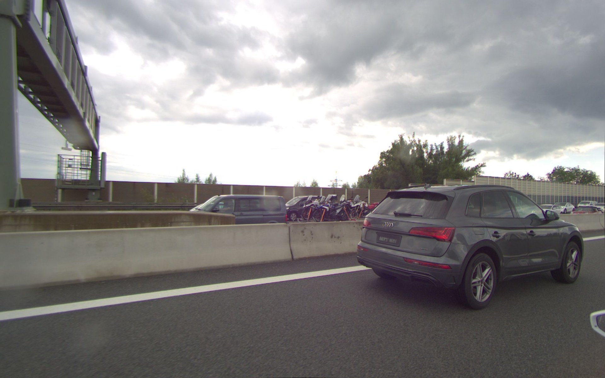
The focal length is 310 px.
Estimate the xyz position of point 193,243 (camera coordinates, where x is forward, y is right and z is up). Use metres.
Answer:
(5.97, -2.15, -0.95)

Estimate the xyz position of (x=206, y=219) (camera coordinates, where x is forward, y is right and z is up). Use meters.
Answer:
(7.62, -2.41, -0.66)

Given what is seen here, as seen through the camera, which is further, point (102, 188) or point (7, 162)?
point (102, 188)

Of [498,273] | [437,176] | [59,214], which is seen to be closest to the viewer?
[498,273]

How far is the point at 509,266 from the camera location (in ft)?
15.4

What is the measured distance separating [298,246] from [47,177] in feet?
113

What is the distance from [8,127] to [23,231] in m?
2.81

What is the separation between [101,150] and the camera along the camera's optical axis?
89.4 ft

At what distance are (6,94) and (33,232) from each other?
3.38 meters

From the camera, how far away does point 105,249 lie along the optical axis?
526 centimetres

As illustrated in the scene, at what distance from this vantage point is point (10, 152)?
250 inches

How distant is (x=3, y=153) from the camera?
243 inches

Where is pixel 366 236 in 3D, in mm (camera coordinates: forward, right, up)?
(3265, 650, -456)

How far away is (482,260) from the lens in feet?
13.8

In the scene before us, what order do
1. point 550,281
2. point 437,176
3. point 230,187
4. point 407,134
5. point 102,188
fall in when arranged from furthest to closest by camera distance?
point 437,176 → point 407,134 → point 230,187 → point 102,188 → point 550,281

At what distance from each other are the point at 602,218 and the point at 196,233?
21.1 m

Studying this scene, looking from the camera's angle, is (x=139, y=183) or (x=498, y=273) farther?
(x=139, y=183)

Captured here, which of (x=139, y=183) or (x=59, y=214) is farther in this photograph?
(x=139, y=183)

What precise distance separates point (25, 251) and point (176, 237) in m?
2.16

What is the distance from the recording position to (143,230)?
18.2 ft

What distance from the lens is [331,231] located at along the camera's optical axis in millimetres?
3023

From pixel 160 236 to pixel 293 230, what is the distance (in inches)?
147

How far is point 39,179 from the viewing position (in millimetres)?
27868
